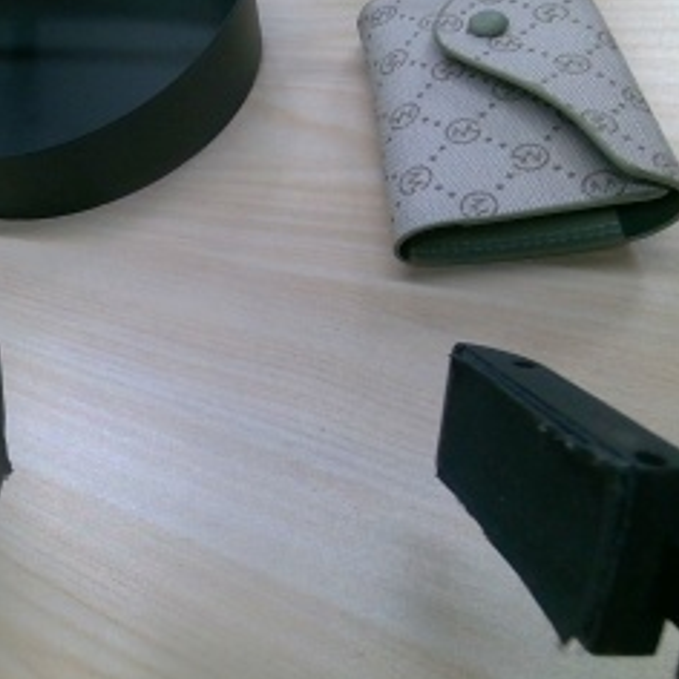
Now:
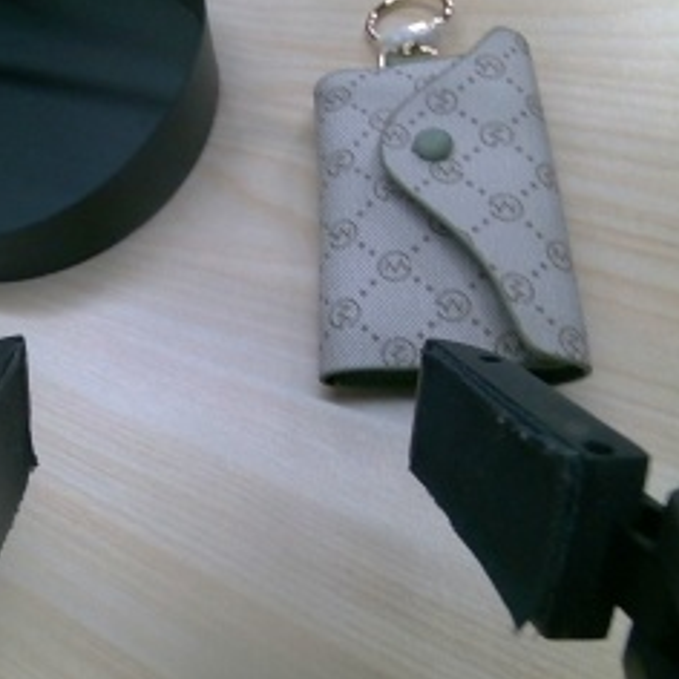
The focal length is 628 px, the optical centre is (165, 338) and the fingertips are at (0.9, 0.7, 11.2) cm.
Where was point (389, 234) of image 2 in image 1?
[454, 106]
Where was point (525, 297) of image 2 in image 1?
[609, 129]
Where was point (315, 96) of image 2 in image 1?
[359, 24]
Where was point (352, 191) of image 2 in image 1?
[409, 80]
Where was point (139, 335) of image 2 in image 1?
[195, 244]
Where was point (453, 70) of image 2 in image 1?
out of view
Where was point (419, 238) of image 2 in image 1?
[484, 105]
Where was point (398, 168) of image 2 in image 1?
[455, 45]
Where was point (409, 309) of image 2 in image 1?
[484, 165]
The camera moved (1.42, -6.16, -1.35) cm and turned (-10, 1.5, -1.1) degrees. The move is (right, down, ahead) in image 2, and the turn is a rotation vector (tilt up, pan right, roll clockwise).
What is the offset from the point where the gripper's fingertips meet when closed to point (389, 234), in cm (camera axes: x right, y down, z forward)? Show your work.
In image 1: (454, 106)
Lens distortion: small
Without the rotation = (454, 106) rotated by (10, -1.5, 1.1) degrees = (463, -19)
Shift in y = -19 - 234 = -253 px
Pixels from centre = -19 - 338 = -357 px
Depth = (focal length · move down - pixels from centre · move ahead) / shift = (628 · (-6.16) - (-357) · (-1.35)) / (-253) = (-3868.48 - 481.95) / (-253) = -4350.43 / (-253) = 17.2 cm
Right of the camera = (x - centre x) · depth / focal length = (389 - 165) · 17.2 / 628 = 6.1 cm
Down from the camera = (y - centre y) · depth / focal length = (234 - 338) · 17.2 / 628 = -2.8 cm
Offset = (right, down, depth) - fingertips = (6.1, -2.8, 17.2) - (0.9, 0.7, 11.2) = (5.2, -3.5, 6.0) cm
Would the fingertips close on that exact spot? no
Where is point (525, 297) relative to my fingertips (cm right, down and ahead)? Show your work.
In image 1: (609, 129)
Lens distortion: small
Without the rotation = (609, 129) rotated by (10, -1.5, 1.1) degrees = (622, 13)
Shift in y = 13 - 297 = -284 px
Pixels from centre = 13 - 338 = -325 px
Depth = (focal length · move down - pixels from centre · move ahead) / shift = (628 · (-6.16) - (-325) · (-1.35)) / (-284) = (-3868.48 - 438.75) / (-284) = -4307.23 / (-284) = 15.2 cm
Right of the camera = (x - centre x) · depth / focal length = (525 - 165) · 15.2 / 628 = 8.7 cm
Down from the camera = (y - centre y) · depth / focal length = (297 - 338) · 15.2 / 628 = -1.0 cm
Offset = (right, down, depth) - fingertips = (8.7, -1.0, 15.2) - (0.9, 0.7, 11.2) = (7.8, -1.7, 4.0) cm
Would the fingertips close on that exact spot? no
